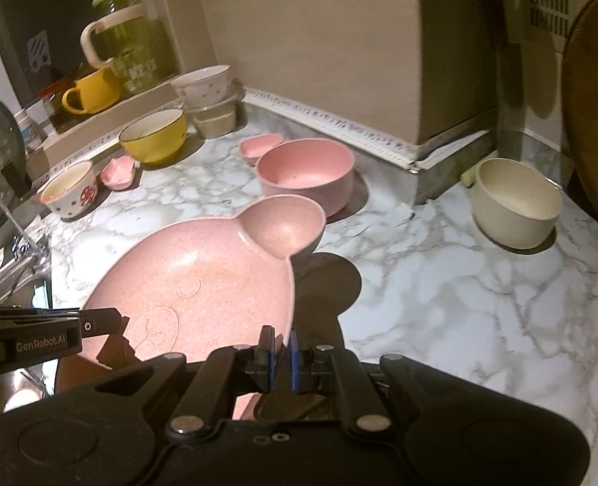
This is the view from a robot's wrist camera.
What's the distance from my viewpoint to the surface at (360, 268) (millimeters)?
about 307 millimeters
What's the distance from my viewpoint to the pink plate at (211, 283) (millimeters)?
about 208 millimeters
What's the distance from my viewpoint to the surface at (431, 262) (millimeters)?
about 301 millimeters
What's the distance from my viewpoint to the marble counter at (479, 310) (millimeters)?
about 254 millimeters
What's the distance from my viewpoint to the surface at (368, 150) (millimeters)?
about 360 millimeters
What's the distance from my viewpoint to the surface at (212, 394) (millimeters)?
about 65 millimeters
